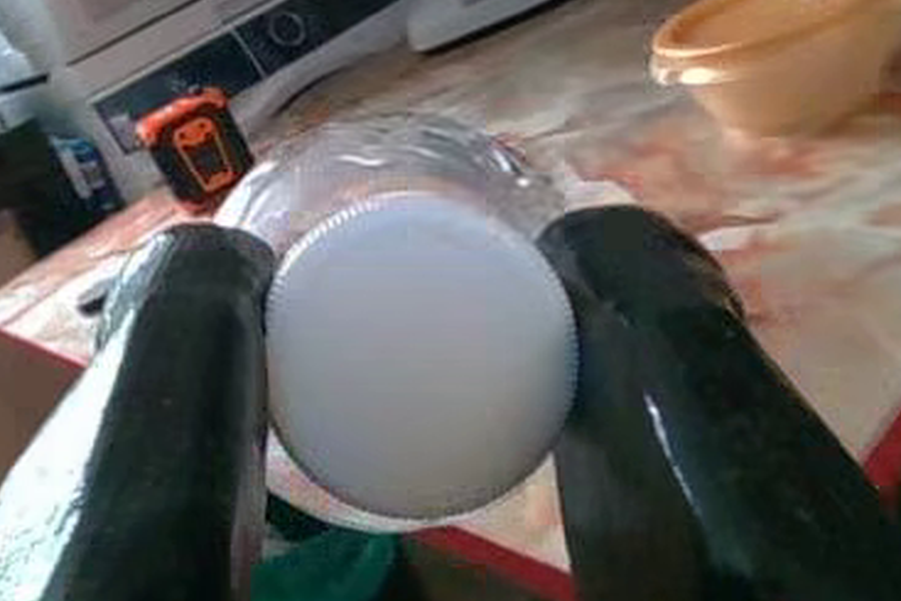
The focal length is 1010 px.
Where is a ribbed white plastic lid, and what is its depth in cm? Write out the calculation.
Location: (418, 315)
Edge pixels: (422, 195), (422, 518)
Size in the image = 518 − 195 = 323 px
Actual size ≈ 2.9 cm
Distance = focal length × actual size / size in the image = 1010 × 2.9 / 323 = 9.1 cm
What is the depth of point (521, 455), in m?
0.09
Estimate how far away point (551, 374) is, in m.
0.09
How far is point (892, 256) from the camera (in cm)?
40.2
